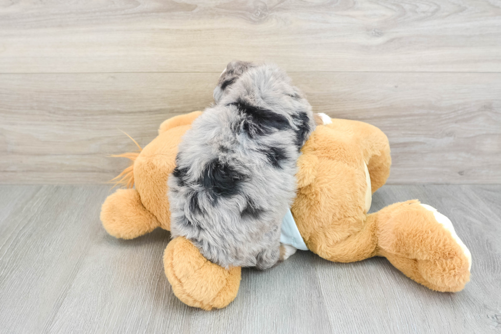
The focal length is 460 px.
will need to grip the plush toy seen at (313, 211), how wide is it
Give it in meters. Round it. About 0.28 m
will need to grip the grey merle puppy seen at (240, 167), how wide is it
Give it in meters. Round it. About 0.15 m
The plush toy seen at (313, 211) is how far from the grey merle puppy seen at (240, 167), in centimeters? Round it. About 13 cm
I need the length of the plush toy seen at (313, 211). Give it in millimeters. About 469 mm
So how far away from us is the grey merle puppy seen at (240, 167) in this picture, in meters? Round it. About 0.55 m
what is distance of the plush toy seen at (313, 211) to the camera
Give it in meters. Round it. About 0.61 m
